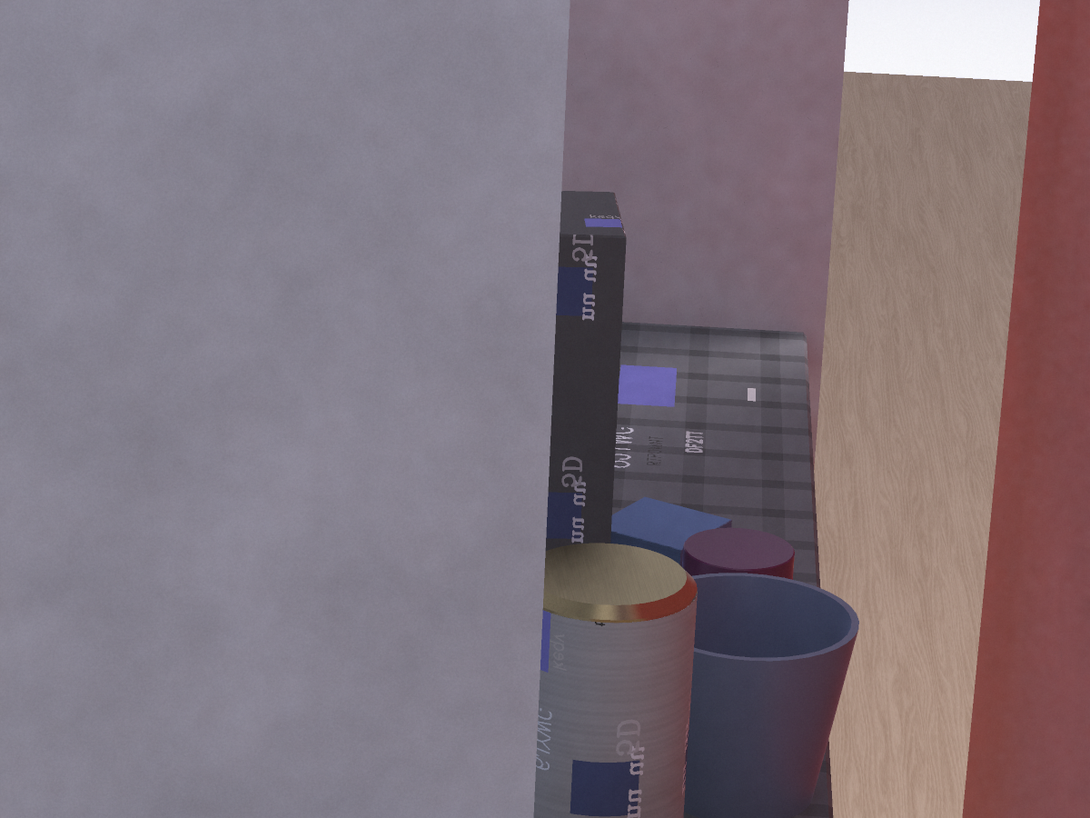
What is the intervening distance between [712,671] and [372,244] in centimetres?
27.9

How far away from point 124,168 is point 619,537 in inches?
18.28

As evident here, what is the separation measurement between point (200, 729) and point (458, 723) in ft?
0.280

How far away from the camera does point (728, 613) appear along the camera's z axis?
1272 millimetres

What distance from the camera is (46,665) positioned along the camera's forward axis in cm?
102.4

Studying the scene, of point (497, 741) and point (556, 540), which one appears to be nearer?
point (497, 741)

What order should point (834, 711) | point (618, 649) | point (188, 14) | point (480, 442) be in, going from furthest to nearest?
point (834, 711)
point (618, 649)
point (480, 442)
point (188, 14)

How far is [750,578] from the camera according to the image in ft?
4.165

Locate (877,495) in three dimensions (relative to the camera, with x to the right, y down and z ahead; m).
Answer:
(0.388, 0.101, 3.695)

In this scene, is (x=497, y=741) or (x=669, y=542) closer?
(x=497, y=741)

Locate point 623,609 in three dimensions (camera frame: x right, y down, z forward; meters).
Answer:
(0.028, 0.070, 1.116)

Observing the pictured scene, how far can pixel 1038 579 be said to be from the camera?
1602 millimetres

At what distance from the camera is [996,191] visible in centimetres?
497.4

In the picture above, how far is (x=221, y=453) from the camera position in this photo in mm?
1009

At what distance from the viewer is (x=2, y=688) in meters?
1.024

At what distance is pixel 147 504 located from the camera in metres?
1.011

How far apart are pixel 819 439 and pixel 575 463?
2581mm
